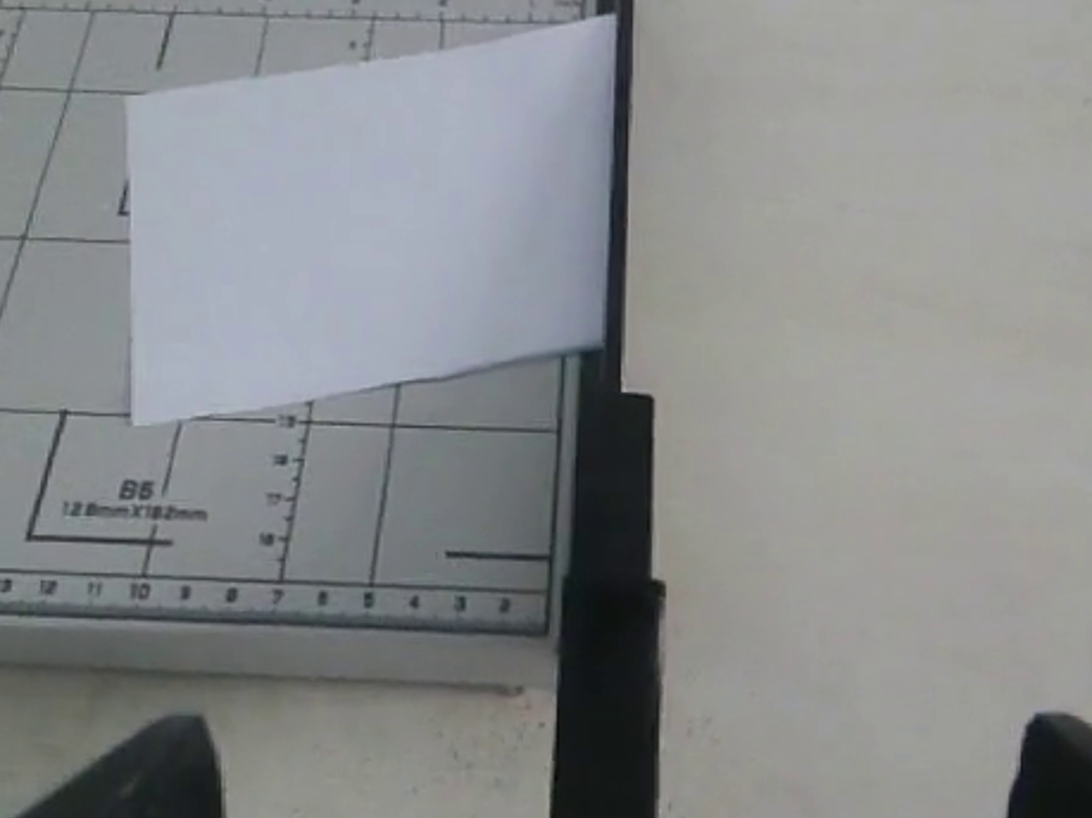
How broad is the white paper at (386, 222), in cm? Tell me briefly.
I'd put it at 12.3cm.
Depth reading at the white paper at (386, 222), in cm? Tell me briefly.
It's about 30.4cm away.
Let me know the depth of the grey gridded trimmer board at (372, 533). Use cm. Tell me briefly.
I'd estimate 26.4cm.
